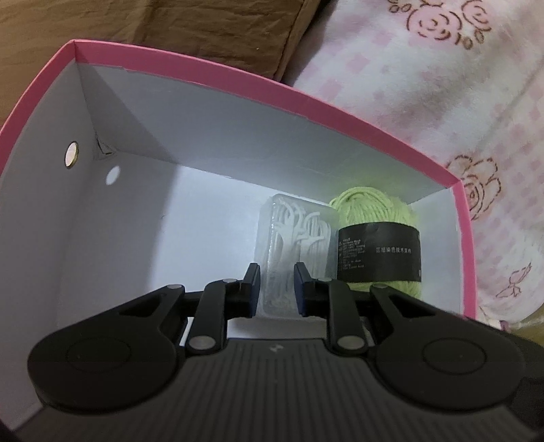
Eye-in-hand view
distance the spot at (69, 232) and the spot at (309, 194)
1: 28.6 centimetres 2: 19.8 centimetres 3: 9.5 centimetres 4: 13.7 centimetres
2
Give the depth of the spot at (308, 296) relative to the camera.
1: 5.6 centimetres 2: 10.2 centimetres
2
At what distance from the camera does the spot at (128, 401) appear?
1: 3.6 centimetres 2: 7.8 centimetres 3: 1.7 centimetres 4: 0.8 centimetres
1
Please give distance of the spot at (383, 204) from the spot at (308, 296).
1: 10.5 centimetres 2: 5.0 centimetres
1
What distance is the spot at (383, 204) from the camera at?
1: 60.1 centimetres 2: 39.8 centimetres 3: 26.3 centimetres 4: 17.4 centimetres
4
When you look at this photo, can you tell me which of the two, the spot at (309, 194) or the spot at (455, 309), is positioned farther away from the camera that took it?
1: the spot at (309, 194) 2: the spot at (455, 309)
1
